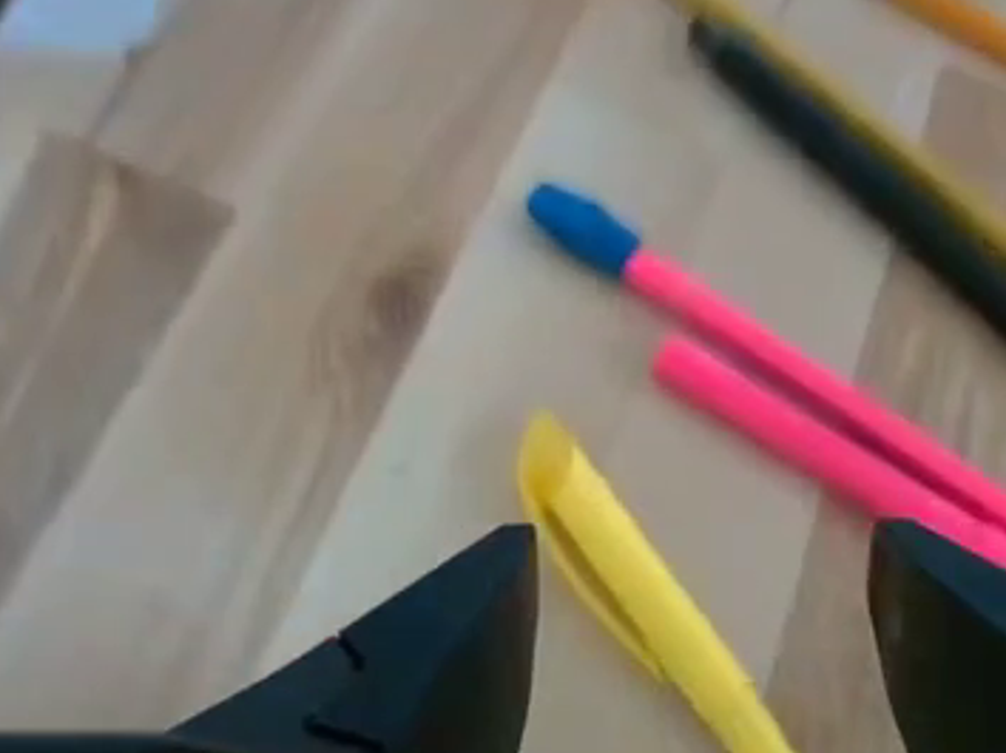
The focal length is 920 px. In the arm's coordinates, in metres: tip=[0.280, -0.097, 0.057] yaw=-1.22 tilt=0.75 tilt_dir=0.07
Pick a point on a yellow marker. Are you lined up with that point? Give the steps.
Yellow marker: pixel (623, 581)
Spot straight below the gripper: (592, 636)
Offset right in the picture ~ 0.005 m
Offset up in the picture ~ 0.010 m
Picture right, in the arm's axes = (cos(yaw), sin(yaw)) = (cos(-1.22), sin(-1.22)) = (0.344, -0.939)
Picture up, in the arm's axes = (-sin(yaw), cos(yaw)) = (0.939, 0.344)
Move = offset right * picture right + offset up * picture up = 0.005 * (0.344, -0.939) + 0.010 * (0.939, 0.344) = (0.011, -0.001) m
Target = tip + move = (0.280, -0.097) + (0.011, -0.001) = (0.291, -0.098) m
Length of the move = sqrt(0.011**2 + (-0.001)**2) = 0.011 m
Lined up (within 0.02 m)? 0.011 < 0.02, so yes
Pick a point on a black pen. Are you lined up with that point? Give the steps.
Black pen: pixel (913, 214)
Spot straight below the gripper: (592, 636)
Offset right in the picture ~ 0.072 m
Offset up in the picture ~ 0.094 m
Picture right, in the arm's axes = (cos(yaw), sin(yaw)) = (cos(-1.22), sin(-1.22)) = (0.344, -0.939)
Picture up, in the arm's axes = (-sin(yaw), cos(yaw)) = (0.939, 0.344)
Move = offset right * picture right + offset up * picture up = 0.072 * (0.344, -0.939) + 0.094 * (0.939, 0.344) = (0.113, -0.035) m
Target = tip + move = (0.280, -0.097) + (0.113, -0.035) = (0.393, -0.132) m
Length of the move = sqrt(0.113**2 + (-0.035)**2) = 0.118 m
Lined up (within 0.02 m)? 0.118 >= 0.02, so no
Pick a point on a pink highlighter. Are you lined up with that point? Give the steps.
Pink highlighter: pixel (819, 424)
Spot straight below the gripper: (592, 636)
Offset right in the picture ~ 0.047 m
Offset up in the picture ~ 0.044 m
Picture right, in the arm's axes = (cos(yaw), sin(yaw)) = (cos(-1.22), sin(-1.22)) = (0.344, -0.939)
Picture up, in the arm's axes = (-sin(yaw), cos(yaw)) = (0.939, 0.344)
Move = offset right * picture right + offset up * picture up = 0.047 * (0.344, -0.939) + 0.044 * (0.939, 0.344) = (0.057, -0.029) m
Target = tip + move = (0.280, -0.097) + (0.057, -0.029) = (0.337, -0.126) m
Length of the move = sqrt(0.057**2 + (-0.029)**2) = 0.064 m
Lined up (within 0.02 m)? 0.064 >= 0.02, so no
